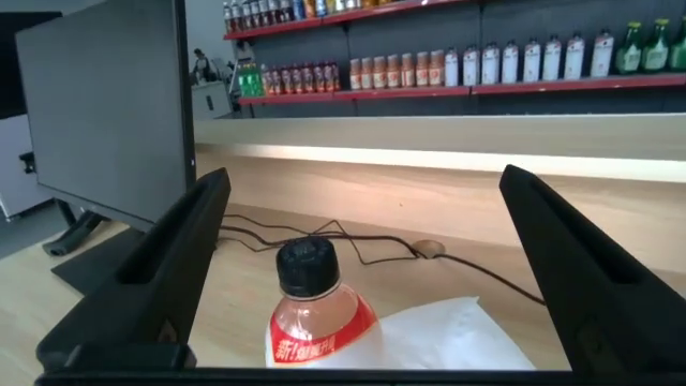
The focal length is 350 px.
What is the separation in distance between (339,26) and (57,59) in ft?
5.650

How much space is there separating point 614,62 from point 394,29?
1.007 meters

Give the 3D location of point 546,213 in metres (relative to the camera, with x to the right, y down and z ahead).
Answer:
(0.057, 0.005, 0.097)

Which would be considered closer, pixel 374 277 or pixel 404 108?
pixel 374 277

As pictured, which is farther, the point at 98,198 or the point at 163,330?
the point at 98,198

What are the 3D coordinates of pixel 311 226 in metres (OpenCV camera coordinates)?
(-0.049, 0.053, 0.565)

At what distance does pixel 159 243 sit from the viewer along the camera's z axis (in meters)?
0.088

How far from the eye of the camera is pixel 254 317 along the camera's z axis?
1.335 ft

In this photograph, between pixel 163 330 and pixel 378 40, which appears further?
pixel 378 40

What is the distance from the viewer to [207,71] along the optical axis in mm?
3377

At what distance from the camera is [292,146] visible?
464mm

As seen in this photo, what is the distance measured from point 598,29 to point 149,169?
190.0 centimetres

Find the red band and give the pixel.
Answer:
(319,342)

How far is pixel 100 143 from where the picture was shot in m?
0.450

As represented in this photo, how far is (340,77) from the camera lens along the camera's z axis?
83.09 inches

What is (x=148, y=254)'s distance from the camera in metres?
0.085

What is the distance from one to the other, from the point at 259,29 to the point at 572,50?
150.5 centimetres

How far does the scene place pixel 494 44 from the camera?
1719 millimetres
